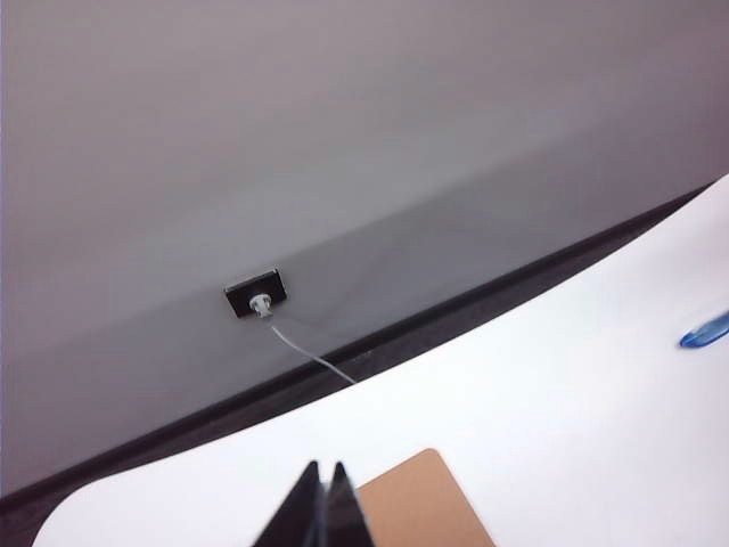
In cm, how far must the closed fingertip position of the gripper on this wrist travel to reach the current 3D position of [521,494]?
30.4

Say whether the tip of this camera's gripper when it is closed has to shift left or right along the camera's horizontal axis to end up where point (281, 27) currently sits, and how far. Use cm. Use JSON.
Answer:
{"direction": "left", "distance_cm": 8.6}

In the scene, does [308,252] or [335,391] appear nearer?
[308,252]

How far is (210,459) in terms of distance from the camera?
0.38 metres

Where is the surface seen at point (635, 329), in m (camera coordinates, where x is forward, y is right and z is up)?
(0.421, 0.211, -0.045)

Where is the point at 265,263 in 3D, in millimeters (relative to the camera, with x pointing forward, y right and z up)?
(801, -168, 17)

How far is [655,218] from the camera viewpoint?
1266mm

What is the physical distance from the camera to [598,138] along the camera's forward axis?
93.8 centimetres

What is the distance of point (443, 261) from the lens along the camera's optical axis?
101.4 centimetres

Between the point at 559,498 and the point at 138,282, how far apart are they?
0.59 meters

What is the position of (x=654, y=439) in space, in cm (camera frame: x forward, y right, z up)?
(37.1, 20.0, -11.7)

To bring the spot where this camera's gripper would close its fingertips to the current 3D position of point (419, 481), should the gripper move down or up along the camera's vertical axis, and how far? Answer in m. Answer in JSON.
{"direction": "down", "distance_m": 0.106}

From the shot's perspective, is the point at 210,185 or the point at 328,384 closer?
the point at 210,185

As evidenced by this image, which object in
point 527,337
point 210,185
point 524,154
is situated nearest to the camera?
point 527,337

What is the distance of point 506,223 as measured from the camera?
3.322 feet

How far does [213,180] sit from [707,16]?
81.1 cm

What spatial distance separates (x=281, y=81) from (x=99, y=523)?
458 mm

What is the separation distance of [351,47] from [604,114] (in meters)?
0.52

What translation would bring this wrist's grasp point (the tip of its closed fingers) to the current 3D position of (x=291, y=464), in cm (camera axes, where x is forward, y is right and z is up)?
(28.0, -5.1, -9.9)

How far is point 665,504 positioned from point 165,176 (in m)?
0.58

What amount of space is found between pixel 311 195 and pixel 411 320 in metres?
0.47

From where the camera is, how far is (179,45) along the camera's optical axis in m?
0.51

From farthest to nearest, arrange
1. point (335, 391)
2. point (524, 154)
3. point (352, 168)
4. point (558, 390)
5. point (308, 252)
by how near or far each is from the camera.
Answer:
point (335, 391) > point (524, 154) > point (308, 252) > point (352, 168) > point (558, 390)

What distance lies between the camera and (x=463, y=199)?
35.37 inches

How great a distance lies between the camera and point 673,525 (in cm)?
33.8

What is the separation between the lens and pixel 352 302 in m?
0.98

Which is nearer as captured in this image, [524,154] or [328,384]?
[524,154]
